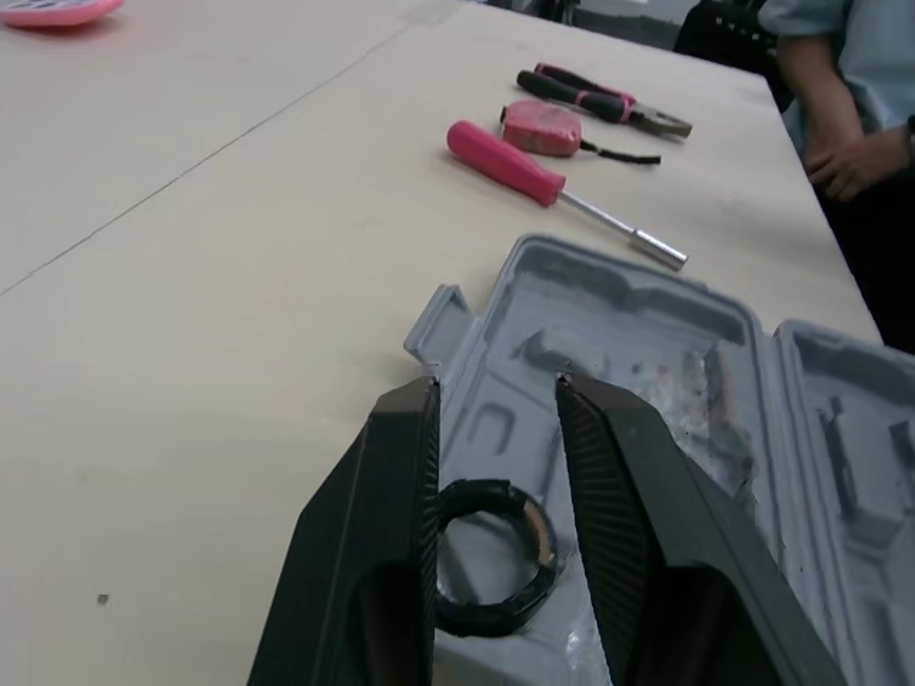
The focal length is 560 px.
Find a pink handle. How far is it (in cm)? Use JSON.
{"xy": [488, 153], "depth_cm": 36.9}
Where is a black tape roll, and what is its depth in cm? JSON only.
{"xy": [493, 496], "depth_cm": 17.7}
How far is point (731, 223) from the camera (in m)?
0.397
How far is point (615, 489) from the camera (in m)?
0.068
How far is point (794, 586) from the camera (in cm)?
17.3
